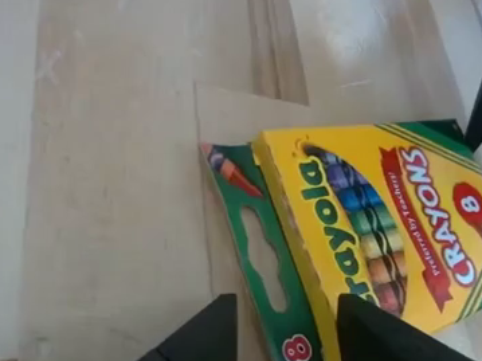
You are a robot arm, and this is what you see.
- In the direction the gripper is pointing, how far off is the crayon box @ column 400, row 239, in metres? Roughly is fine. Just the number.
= 0.03
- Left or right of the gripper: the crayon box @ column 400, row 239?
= right
